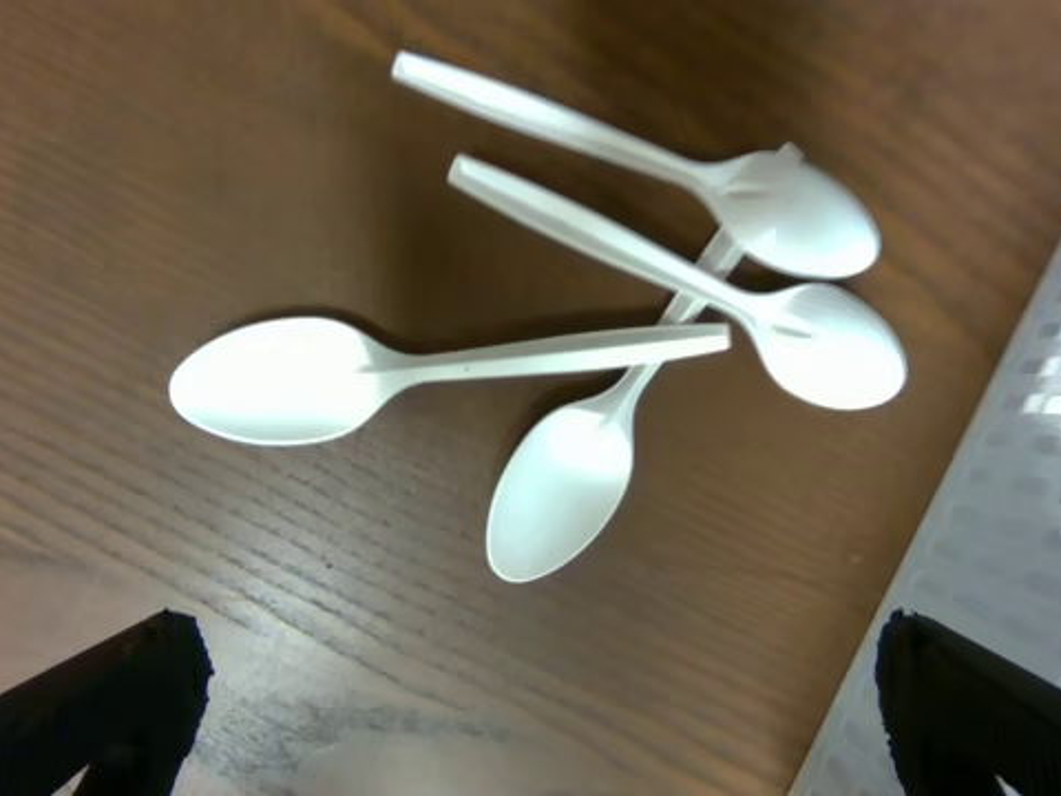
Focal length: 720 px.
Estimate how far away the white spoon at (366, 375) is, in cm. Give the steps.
Real span ≈ 16.8 cm
Edges: (170, 390), (725, 348)
Apparent span = sqrt((725 - 170)^2 + (390 - 348)^2) = 557 px
Distance from the camera = focal length * real span / apparent span = 720 * 16.8 / 557 = 21.7 cm
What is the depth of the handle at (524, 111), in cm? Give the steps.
Real span ≈ 10.2 cm
Edges: (394, 63), (700, 178)
Apparent span = sqrt((700 - 394)^2 + (178 - 63)^2) = 327 px
Distance from the camera = focal length * real span / apparent span = 720 * 10.2 / 327 = 22.5 cm
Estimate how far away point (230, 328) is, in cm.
22.0
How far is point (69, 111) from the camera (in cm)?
21.0
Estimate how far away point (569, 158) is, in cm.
22.9
